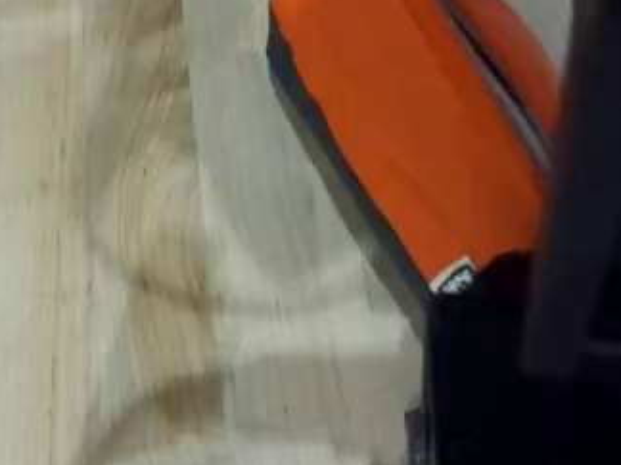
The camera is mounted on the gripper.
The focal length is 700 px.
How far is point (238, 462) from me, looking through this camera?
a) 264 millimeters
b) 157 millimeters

a

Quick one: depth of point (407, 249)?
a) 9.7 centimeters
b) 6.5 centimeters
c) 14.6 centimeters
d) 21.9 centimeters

d

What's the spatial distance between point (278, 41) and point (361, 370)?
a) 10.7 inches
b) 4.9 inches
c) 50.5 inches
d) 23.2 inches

b

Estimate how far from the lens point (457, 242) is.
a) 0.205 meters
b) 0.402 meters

a

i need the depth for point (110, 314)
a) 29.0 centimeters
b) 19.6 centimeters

a

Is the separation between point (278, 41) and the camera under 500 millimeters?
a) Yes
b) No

a

